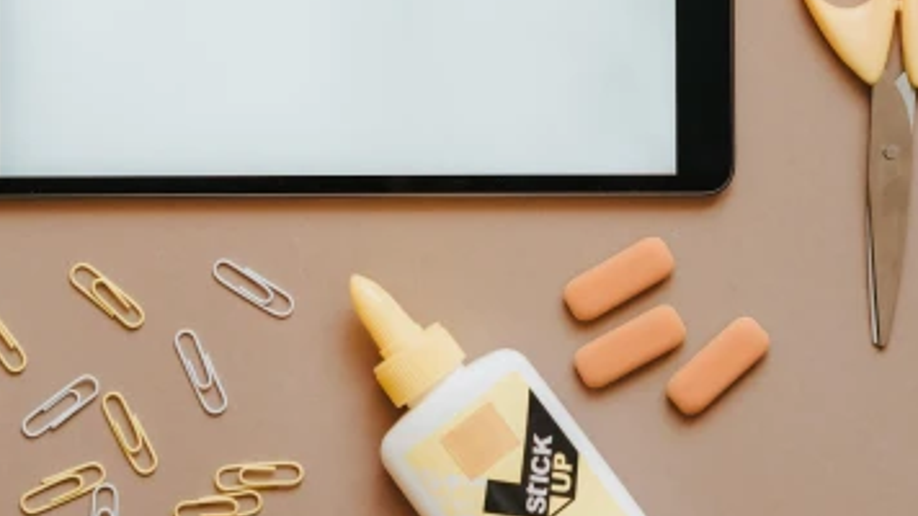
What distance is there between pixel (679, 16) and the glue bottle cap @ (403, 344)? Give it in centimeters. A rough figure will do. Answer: Around 13 centimeters.
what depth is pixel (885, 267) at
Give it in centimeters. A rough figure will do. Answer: Depth: 67 centimeters.
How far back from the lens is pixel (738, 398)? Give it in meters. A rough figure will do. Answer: 0.68 meters, roughly.
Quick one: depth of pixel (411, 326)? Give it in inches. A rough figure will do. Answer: Roughly 26 inches.
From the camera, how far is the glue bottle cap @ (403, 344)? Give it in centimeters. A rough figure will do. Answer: It's roughly 66 centimeters from the lens.
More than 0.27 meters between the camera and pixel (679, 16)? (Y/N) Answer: Y
